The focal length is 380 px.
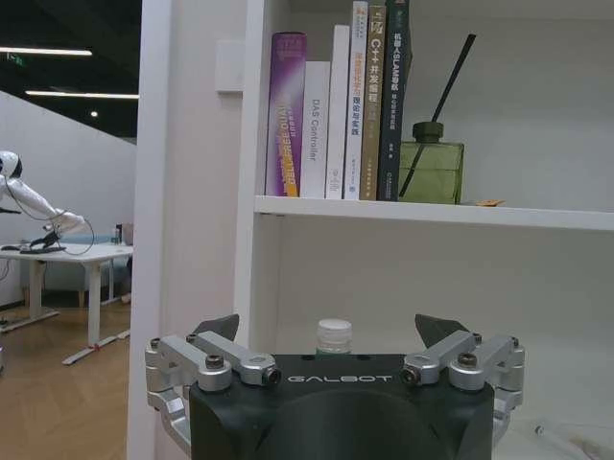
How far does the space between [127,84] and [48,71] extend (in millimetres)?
1172

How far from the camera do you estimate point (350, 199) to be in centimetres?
44.9

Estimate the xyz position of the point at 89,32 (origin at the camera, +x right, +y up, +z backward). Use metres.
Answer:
(-2.698, 2.534, -4.677)

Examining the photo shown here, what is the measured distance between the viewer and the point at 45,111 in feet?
12.114

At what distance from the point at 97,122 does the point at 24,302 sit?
9.641ft

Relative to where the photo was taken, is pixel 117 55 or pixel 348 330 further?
pixel 117 55

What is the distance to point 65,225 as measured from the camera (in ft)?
8.229

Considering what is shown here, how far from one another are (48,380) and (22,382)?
0.432ft

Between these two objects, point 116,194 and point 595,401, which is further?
point 116,194

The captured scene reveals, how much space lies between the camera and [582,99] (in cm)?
60.7

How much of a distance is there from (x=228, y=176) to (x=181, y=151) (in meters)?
0.093

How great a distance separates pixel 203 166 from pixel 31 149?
3.815 m

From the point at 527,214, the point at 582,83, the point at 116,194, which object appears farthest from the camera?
the point at 116,194

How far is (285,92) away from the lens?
456 millimetres

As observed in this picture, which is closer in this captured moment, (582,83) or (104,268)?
(582,83)

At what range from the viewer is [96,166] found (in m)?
4.394

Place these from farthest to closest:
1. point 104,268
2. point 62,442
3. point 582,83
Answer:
point 104,268, point 62,442, point 582,83

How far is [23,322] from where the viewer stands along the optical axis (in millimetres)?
3139

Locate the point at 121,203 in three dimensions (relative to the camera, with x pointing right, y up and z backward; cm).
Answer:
(-235.3, 40.8, -479.1)

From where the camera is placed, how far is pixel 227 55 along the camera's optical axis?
641 millimetres

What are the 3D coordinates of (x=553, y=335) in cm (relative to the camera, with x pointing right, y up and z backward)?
(40.9, -16.7, -62.6)

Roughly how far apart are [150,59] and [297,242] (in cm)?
40.0

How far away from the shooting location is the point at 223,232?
65.8 cm
